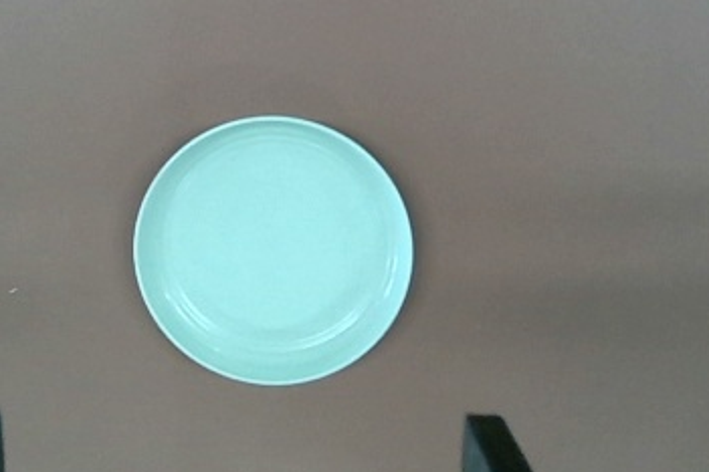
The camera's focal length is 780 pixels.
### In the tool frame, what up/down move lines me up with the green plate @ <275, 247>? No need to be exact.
down by 6 centimeters

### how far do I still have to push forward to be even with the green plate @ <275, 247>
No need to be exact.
roughly 41 centimeters

